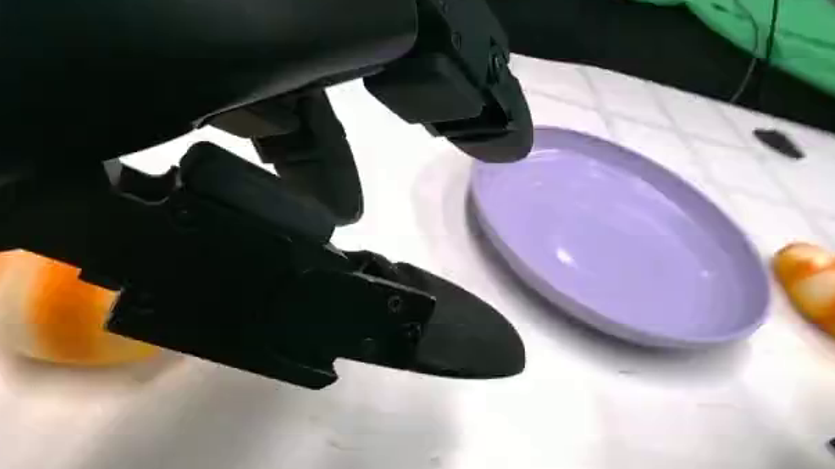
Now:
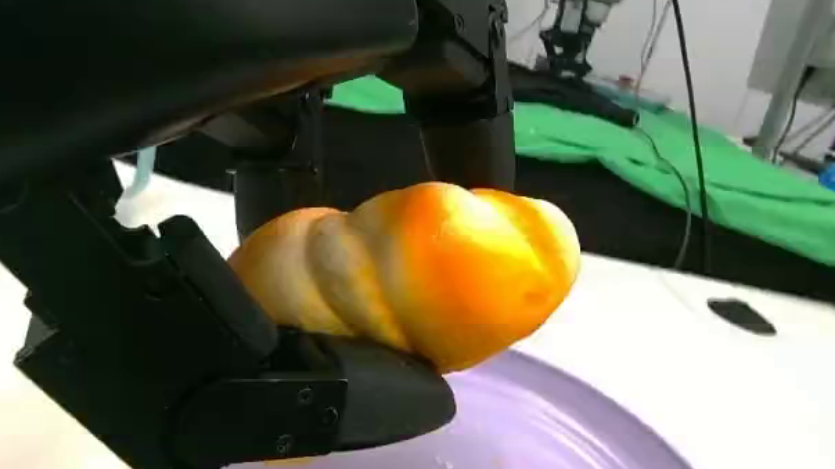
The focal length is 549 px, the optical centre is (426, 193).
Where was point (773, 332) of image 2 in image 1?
[802, 157]
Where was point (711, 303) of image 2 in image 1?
[756, 132]
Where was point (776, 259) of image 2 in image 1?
[820, 100]
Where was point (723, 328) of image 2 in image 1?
[763, 151]
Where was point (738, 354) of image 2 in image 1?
[771, 169]
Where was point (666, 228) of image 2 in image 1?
[732, 68]
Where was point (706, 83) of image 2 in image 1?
out of view
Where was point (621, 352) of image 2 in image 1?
[686, 159]
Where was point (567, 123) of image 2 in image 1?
out of view
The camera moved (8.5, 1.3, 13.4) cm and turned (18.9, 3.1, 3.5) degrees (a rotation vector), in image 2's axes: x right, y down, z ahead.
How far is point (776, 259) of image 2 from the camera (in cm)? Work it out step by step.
Same point in image 1: (820, 100)
Lens distortion: small
With the camera's turn undone = (820, 100) rotated by (-18.9, -3.1, -3.5) degrees = (773, 261)
Shift in x = 773 - 776 = -3 px, too small to triangulate
Depth: about 55.9 cm
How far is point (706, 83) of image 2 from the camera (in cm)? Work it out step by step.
Same point in image 1: out of view, so can't triangulate
Depth: about 177.7 cm
